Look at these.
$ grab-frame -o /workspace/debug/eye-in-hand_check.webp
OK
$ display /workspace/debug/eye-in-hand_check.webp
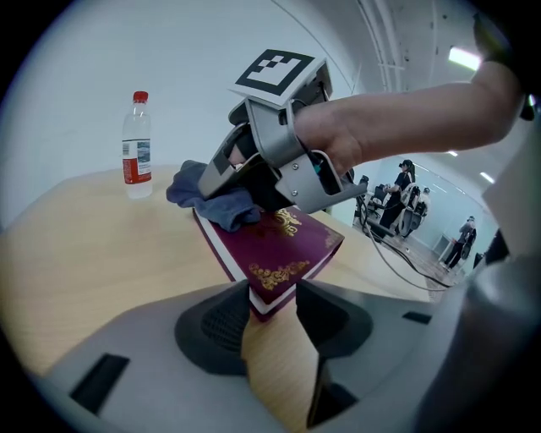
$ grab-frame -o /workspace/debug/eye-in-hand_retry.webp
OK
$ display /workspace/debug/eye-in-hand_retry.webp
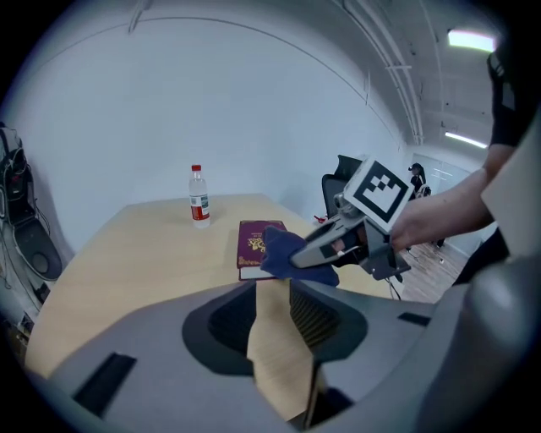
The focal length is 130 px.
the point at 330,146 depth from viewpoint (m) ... 1.24
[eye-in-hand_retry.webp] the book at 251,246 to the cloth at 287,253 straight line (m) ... 0.16
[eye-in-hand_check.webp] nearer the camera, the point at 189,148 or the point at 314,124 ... point at 314,124
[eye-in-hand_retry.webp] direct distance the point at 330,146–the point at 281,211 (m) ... 1.11
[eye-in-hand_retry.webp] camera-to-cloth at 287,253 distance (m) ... 0.19
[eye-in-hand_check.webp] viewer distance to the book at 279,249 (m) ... 0.13
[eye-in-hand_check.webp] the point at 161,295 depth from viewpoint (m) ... 0.09
